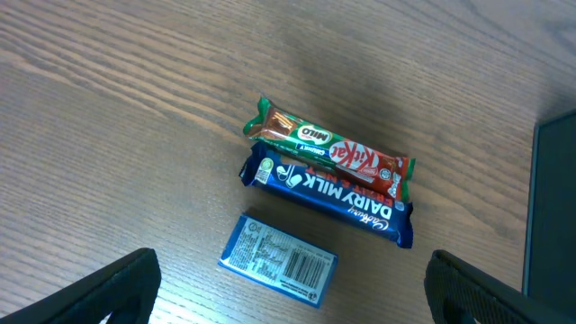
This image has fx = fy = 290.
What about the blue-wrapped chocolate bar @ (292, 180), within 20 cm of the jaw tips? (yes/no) yes
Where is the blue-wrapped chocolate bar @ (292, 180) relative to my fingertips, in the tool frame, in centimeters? right: 0.2 cm / down: 3.8 cm / forward: 12.3 cm
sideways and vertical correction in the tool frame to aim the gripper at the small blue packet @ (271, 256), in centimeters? left: 1.2 cm / down: 7.5 cm
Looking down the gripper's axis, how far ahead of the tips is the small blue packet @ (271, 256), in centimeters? 8.1 cm
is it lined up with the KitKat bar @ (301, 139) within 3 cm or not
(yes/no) yes
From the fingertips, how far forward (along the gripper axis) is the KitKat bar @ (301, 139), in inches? 5.6 in
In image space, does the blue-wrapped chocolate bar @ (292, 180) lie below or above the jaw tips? above
